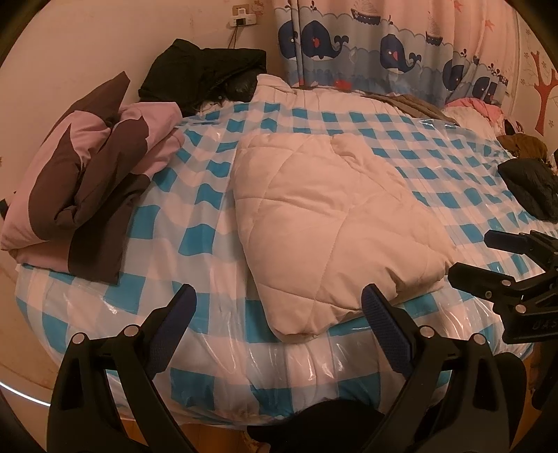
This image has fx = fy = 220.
Operator: Give me the range from the camera to point 109,234. I need it in centimetres.
Robot: 22.4
Operator: Distance of point 434,290 from the lens (centimetres)?
Robot: 24.5
Operator: Estimate the distance between the camera and point 293,331. I need it in centimetres.
Robot: 17.4
Operator: Camera-to-point 206,73 range (centimetres)?
Robot: 62.4
Operator: What distance separates point 419,235 from the camera (centimetres)?
Robot: 19.5
Operator: distance from camera to point 221,175 (centimetres)?
Robot: 45.2
Operator: From this vantage point, how far off is point 157,225 (centimetres)?
Robot: 28.7
